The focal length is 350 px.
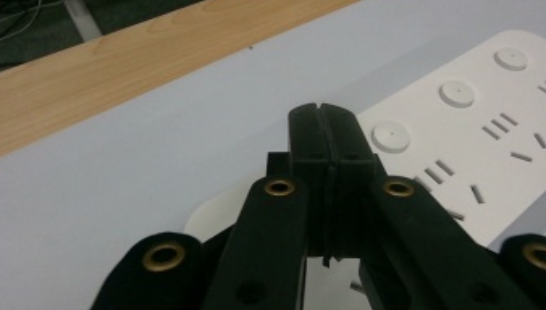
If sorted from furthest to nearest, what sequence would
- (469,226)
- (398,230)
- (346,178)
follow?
(469,226)
(346,178)
(398,230)

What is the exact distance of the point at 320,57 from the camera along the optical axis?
220 mm

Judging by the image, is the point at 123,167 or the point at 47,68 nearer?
the point at 123,167

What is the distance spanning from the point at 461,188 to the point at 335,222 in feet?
0.21

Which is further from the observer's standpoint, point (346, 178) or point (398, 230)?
point (346, 178)

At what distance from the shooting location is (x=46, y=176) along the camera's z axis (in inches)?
6.67

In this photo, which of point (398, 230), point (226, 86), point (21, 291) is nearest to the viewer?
point (398, 230)

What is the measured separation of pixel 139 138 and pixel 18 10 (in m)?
1.75

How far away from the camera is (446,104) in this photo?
0.15m

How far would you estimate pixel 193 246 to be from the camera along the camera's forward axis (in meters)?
0.07

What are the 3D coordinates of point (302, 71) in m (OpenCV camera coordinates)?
(0.018, -0.051, 0.211)

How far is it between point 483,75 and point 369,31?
0.10 metres

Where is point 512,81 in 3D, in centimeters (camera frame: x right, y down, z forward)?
(11.2, -3.4, 15.5)

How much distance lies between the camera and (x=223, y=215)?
11.9 centimetres

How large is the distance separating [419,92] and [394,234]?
10.6 centimetres

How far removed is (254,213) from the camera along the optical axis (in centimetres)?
7.1

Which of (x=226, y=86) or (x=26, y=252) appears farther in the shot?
(x=226, y=86)

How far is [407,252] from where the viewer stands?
6.0cm

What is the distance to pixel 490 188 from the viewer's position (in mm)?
123

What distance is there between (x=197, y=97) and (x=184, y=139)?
0.100 ft

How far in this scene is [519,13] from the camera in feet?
0.81

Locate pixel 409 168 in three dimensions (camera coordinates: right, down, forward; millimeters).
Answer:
(51, 5, 129)

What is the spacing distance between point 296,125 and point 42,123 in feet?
0.60
